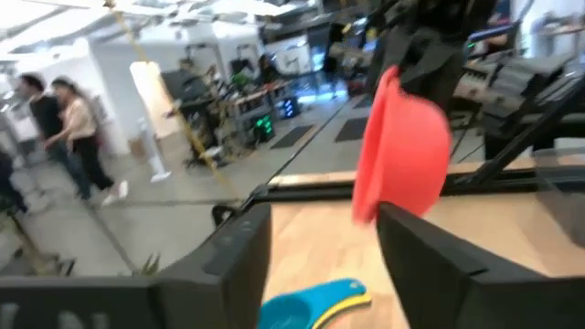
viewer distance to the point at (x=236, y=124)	4.86m
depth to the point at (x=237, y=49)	5.24m
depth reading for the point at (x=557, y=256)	0.40m
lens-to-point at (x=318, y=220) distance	0.63m
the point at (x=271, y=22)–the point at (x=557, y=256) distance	5.64m
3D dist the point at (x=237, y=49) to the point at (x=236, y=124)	1.44m
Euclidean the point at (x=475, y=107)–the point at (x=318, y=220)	0.43m
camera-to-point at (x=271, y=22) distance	5.27m
